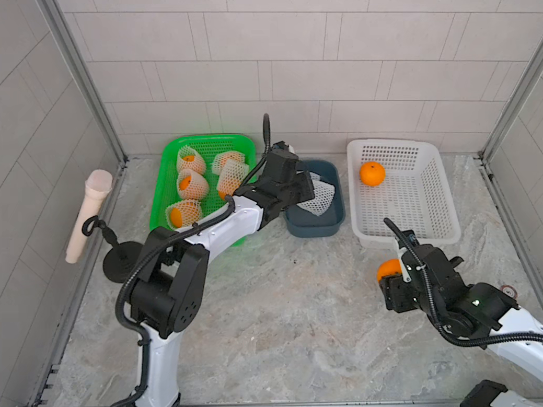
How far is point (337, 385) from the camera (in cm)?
80.2
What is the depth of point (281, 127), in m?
1.19
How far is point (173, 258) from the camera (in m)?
0.57
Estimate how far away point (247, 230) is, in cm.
67.5
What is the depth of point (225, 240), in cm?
61.2
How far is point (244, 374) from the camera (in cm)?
81.4
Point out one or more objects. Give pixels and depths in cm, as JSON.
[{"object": "orange front right", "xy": [372, 173], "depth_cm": 112.2}, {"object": "beige microphone", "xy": [98, 182], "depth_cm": 76.3}]
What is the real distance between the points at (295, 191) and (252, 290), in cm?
28.4
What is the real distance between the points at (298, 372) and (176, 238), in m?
0.45
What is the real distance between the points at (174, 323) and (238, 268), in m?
0.46
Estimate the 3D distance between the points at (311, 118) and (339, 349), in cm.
64.7
